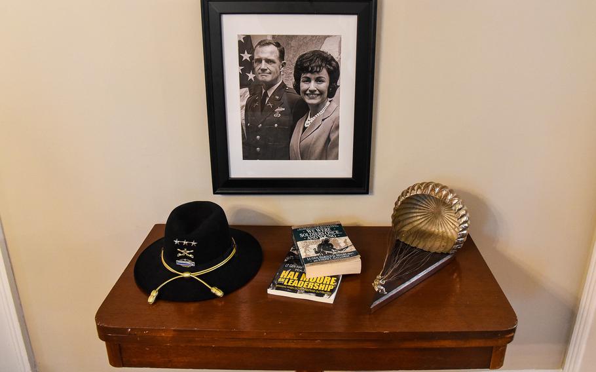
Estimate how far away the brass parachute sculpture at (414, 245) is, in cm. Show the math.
Edges: (417, 182), (385, 303)
True size ≈ 31.2 cm
Size in pixels = √((417 − 385)² + (303 − 182)²) = 125 px
Focal length ≈ 450 px
Depth = focal length × true size ÷ size in pixels = 450 × 31.2 ÷ 125 = 112.3 cm
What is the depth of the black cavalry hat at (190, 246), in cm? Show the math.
Edges: (136, 258), (263, 258)
True size ≈ 28.7 cm
Size in pixels = 263 − 136 = 127 px
Depth = focal length × true size ÷ size in pixels = 450 × 28.7 ÷ 127 = 101.7 cm
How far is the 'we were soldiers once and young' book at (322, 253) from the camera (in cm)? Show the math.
Edges: (297, 250), (357, 251)
True size ≈ 14.3 cm
Size in pixels = √((357 − 297)² + (251 − 250)²) = 60 px
Depth = focal length × true size ÷ size in pixels = 450 × 14.3 ÷ 60 = 107.2 cm
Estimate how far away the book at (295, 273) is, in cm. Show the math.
Edges: (277, 270), (334, 301)
True size ≈ 14.3 cm
Size in pixels = √((334 − 277)² + (301 − 270)²) = 65 px
Depth = focal length × true size ÷ size in pixels = 450 × 14.3 ÷ 65 = 99.0 cm
